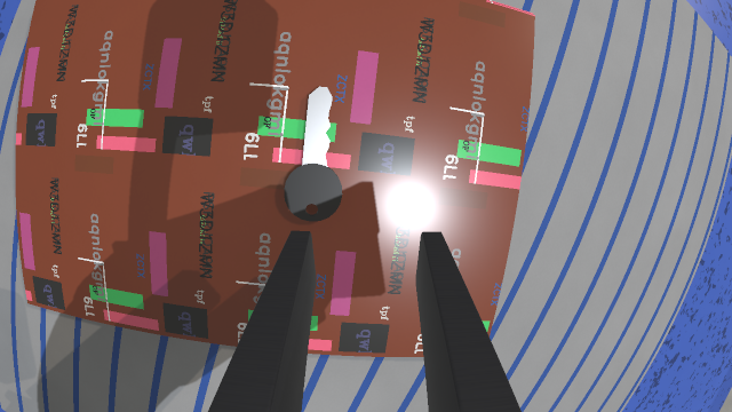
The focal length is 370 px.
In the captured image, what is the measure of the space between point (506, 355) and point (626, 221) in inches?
3.46

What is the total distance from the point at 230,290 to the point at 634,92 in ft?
0.642

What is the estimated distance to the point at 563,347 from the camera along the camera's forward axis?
160 millimetres

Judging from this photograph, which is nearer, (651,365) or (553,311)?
(553,311)

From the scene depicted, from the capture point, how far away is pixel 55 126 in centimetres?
10.2

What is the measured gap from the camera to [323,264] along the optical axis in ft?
0.403

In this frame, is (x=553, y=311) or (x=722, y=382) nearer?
(x=553, y=311)

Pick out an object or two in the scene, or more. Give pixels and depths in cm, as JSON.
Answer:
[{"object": "book", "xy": [219, 137], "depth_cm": 11.2}, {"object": "key", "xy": [313, 166], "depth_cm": 11.4}]

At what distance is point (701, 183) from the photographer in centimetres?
15.8

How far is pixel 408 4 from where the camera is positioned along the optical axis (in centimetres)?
11.1

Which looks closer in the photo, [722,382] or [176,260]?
[176,260]

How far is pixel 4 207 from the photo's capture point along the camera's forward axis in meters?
0.116

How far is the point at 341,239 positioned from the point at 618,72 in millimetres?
147

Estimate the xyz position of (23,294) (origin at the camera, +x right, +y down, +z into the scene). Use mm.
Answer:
(-165, 43, 123)

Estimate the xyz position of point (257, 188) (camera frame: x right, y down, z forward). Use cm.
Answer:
(-3.4, -0.6, 11.6)

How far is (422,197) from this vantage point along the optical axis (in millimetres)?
123

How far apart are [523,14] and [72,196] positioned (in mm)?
178

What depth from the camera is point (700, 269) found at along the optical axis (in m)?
0.169
